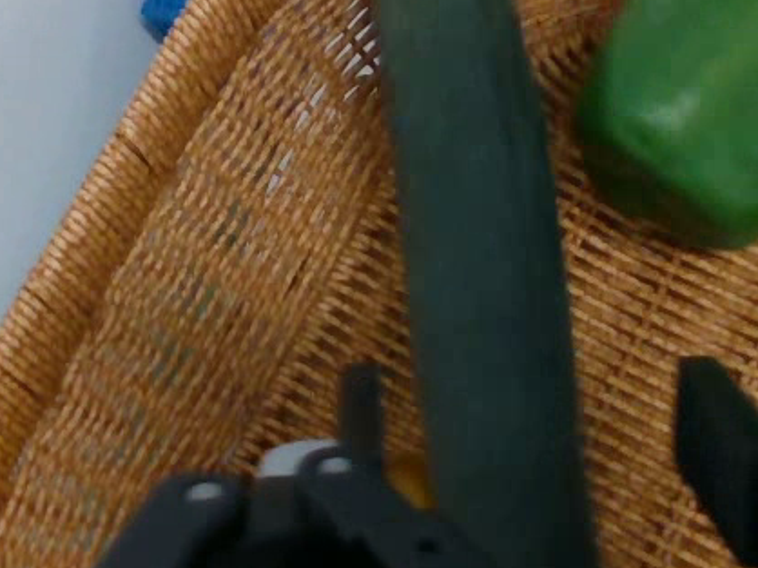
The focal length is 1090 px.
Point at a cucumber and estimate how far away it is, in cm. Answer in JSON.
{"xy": [466, 117], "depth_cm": 24.2}
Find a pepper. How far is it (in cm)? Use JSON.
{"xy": [757, 46], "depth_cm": 24.6}
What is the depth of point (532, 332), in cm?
22.0
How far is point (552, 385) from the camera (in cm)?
21.5
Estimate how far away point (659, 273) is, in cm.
30.4
